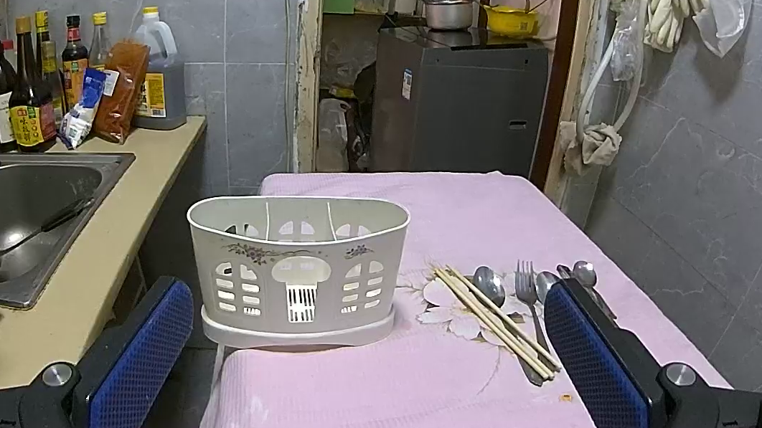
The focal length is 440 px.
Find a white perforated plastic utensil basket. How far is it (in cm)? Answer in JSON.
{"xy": [290, 271], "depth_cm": 34.4}
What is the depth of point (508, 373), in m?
0.361
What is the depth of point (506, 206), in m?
0.681
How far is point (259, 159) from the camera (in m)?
1.015
